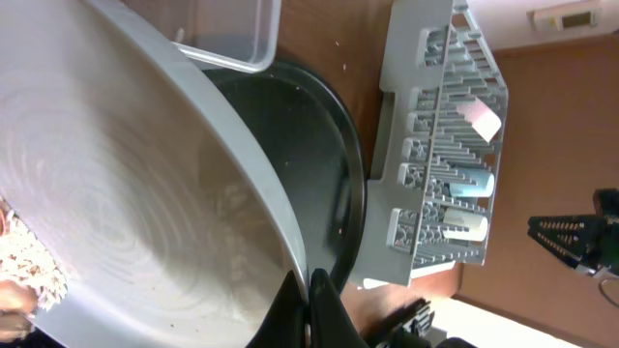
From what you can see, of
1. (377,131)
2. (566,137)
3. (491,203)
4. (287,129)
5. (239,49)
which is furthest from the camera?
(566,137)

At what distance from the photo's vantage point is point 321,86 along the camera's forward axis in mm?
388

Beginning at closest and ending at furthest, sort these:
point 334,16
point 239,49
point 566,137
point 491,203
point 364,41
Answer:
point 239,49 → point 334,16 → point 364,41 → point 491,203 → point 566,137

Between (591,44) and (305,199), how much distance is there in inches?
38.45

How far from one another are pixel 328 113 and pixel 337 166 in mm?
77

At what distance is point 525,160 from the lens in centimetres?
95.9

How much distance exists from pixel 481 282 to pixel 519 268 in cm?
12.7

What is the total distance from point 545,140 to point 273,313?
44.08 inches

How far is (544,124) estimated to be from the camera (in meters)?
0.928

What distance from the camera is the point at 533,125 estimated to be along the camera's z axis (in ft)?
3.107

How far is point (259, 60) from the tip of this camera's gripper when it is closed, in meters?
0.170

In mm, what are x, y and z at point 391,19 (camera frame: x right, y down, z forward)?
(135, -259, 522)

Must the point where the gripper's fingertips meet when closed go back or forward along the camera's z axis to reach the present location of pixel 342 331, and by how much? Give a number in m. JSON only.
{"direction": "back", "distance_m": 0.035}

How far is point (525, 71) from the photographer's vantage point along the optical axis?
0.961 meters

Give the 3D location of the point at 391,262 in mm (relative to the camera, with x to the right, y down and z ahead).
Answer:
(120, 130, 464)

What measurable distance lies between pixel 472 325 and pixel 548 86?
781 millimetres

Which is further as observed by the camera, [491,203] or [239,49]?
[491,203]

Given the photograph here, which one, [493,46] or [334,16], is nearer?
[334,16]

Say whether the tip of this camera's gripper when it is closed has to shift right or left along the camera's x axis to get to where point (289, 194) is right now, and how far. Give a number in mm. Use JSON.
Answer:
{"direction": "left", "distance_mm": 24}

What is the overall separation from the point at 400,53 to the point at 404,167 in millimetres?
186

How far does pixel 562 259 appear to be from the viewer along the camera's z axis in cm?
48.7

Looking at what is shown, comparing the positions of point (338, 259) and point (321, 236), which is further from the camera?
point (338, 259)

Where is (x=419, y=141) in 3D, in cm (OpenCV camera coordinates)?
(16.5, -5.0, 47.7)

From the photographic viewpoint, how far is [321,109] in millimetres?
414

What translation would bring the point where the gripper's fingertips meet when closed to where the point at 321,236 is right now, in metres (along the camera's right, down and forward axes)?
(0.017, 0.053, 0.349)

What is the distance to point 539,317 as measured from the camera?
3.001 ft

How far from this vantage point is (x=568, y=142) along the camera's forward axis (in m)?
0.889
